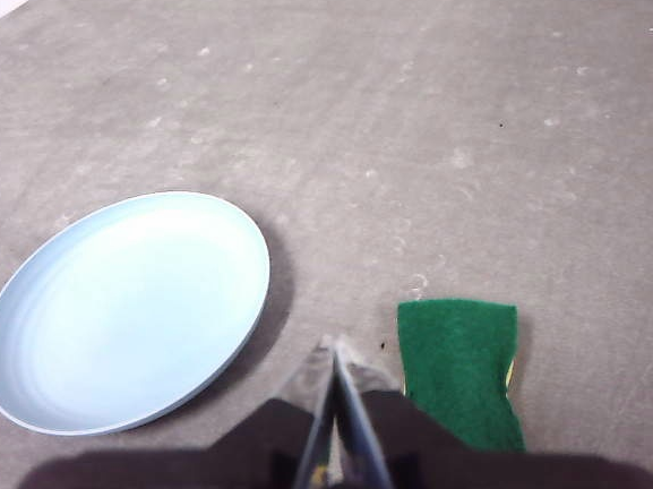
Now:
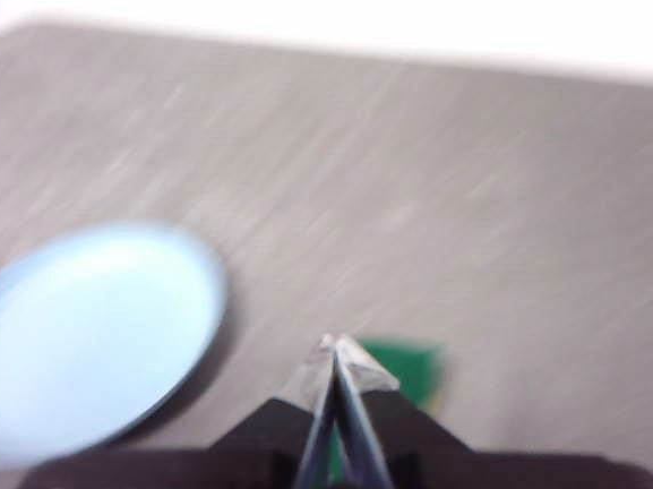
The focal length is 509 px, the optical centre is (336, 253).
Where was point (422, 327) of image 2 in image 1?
[492, 283]
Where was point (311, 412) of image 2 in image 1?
on the gripper
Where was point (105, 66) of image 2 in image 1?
[133, 24]
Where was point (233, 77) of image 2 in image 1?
[266, 23]
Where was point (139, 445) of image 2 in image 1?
[196, 420]
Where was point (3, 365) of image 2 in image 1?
[54, 341]
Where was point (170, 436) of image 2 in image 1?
[227, 409]
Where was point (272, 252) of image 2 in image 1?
[320, 210]
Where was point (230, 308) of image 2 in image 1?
[280, 272]
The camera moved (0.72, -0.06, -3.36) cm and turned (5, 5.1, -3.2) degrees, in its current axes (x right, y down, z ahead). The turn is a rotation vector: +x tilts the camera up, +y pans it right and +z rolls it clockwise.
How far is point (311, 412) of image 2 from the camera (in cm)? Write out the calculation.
In image 1: it moves with the camera, so can't triangulate
Depth ≈ 9.2 cm
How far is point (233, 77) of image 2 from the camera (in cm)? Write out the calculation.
In image 1: (266, 23)
Lens distortion: small
Corrected for the turn = (266, 23) rotated by (-5, -5.1, 3.2) degrees = (234, 67)
Disparity in y = 67 - 77 = -10 px
Pixels from centre = 67 - 253 = -186 px
Depth = (focal length * move down - pixels from centre * move ahead) / disparity = (509 * (-0.06) - (-186) * (-3.36)) / (-10) = (-30.54 - 624.96) / (-10) = -655.5 / (-10) = 65.5 cm
